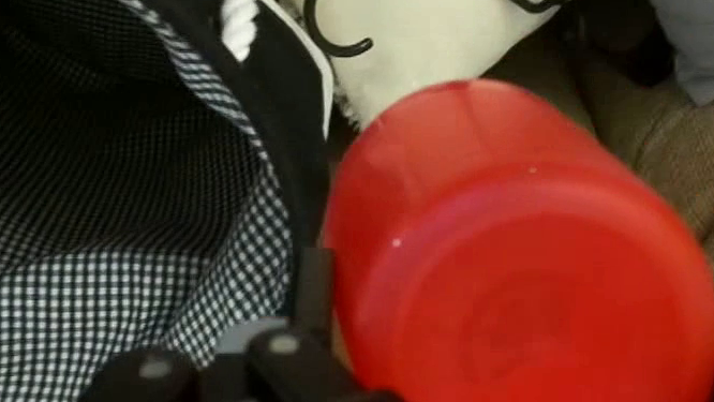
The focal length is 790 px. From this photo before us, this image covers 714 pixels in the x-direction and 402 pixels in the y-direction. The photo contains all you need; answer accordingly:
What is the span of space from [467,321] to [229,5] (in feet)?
0.796

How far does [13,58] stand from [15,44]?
14 millimetres

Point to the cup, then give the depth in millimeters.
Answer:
[529,324], 133 millimeters

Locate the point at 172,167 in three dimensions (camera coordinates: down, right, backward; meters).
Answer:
(-0.023, -0.131, -0.552)

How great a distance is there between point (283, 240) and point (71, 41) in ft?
1.191

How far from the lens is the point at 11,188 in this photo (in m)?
0.546

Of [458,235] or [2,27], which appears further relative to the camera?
[2,27]

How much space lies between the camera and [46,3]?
594mm

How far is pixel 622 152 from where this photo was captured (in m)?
0.590

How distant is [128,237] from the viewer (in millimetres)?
480

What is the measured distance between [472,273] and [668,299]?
0.107 feet

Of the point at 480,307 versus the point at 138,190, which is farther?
the point at 138,190

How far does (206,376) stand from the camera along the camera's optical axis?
0.391 ft

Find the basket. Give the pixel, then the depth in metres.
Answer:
[249, 88], 0.307 metres

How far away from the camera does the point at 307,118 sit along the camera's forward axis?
0.365 meters

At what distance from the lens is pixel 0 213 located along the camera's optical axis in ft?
1.739

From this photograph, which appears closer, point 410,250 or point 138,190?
point 410,250

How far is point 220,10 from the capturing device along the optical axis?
0.338m

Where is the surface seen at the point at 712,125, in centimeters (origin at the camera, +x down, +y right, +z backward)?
(-5.1, 24.2, -54.3)
